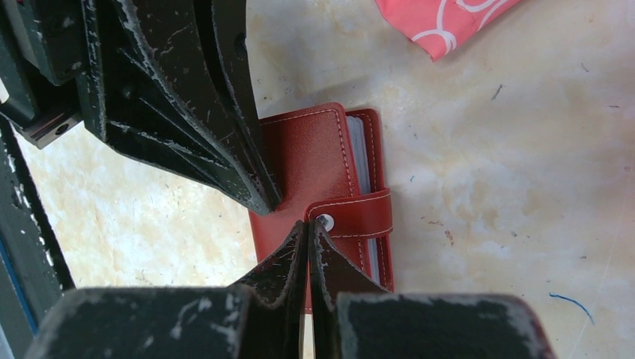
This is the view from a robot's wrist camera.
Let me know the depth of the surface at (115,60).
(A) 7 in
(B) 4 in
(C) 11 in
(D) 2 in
(B) 4 in
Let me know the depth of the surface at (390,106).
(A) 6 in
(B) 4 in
(A) 6 in
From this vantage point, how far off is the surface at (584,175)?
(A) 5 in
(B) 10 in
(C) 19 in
(A) 5 in
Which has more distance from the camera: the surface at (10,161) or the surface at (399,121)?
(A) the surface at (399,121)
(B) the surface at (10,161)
(B) the surface at (10,161)
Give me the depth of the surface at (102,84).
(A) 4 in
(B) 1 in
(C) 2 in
(A) 4 in
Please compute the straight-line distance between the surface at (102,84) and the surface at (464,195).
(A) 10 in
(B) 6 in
(B) 6 in
